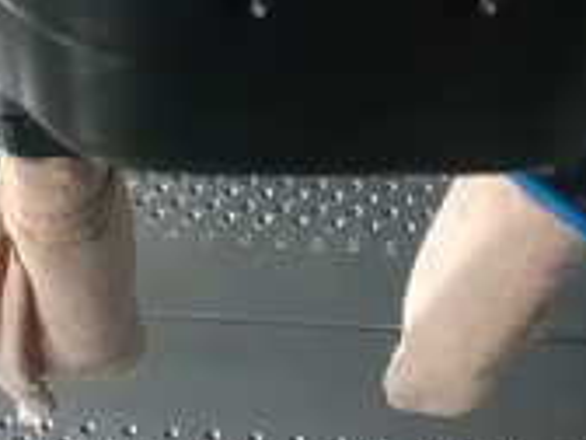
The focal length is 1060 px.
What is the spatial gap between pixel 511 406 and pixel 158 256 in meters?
0.20

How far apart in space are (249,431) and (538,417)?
0.14 metres

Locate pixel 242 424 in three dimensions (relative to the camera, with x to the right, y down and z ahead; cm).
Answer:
(-2.4, 9.8, 50.2)

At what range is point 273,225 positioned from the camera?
58.8 centimetres

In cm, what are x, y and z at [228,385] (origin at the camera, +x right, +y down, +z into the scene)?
(-3.2, 8.1, 51.6)

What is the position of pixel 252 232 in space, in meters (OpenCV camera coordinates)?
(-0.022, 0.007, 0.583)

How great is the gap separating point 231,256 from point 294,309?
0.05 m

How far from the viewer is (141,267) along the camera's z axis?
562mm

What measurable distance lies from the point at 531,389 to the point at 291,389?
11.8 centimetres

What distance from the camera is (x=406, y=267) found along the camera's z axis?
57.3cm

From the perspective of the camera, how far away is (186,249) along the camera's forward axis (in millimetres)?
572

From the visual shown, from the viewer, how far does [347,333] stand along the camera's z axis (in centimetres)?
54.2

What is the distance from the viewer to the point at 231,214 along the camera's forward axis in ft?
1.94

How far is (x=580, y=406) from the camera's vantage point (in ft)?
1.71

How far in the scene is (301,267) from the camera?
0.57m

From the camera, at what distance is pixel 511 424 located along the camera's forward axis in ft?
1.68
